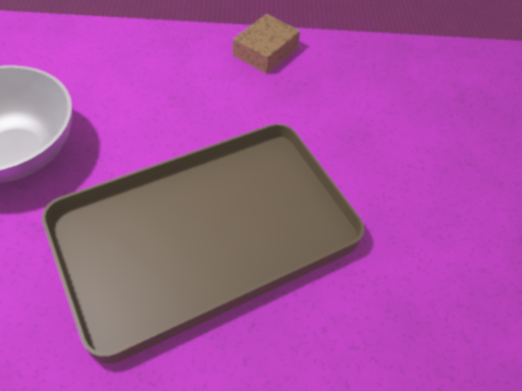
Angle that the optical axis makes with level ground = 54 deg
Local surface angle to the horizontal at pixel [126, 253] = 0 deg
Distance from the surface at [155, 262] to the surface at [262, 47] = 10 inches
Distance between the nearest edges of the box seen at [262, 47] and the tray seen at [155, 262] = 4 inches
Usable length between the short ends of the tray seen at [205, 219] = 9 inches
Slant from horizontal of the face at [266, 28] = 0 deg
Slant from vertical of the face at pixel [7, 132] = 89 deg
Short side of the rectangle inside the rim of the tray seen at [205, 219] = 6 inches
